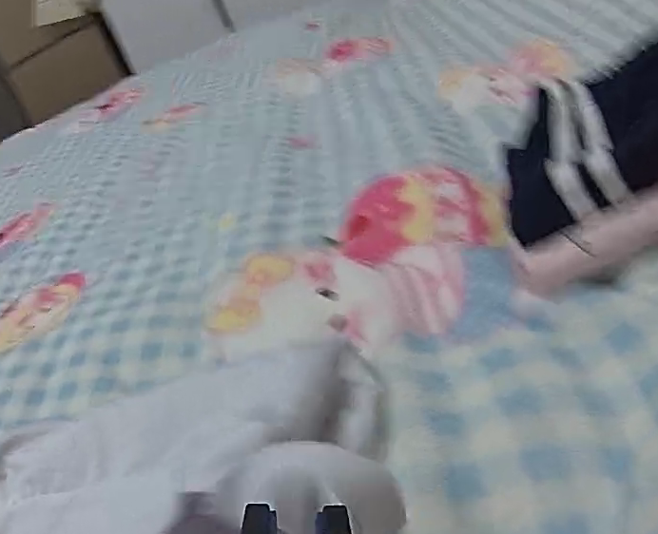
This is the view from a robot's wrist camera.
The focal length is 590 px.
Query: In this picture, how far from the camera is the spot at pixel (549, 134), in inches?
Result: 12.4 inches
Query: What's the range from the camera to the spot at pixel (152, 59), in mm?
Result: 2001 millimetres
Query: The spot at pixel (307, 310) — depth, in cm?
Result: 32.6 centimetres
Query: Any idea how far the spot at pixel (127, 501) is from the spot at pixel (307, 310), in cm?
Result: 16.1 centimetres
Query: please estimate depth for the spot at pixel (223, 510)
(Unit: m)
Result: 0.172 metres
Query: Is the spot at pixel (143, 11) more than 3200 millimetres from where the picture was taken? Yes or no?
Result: no
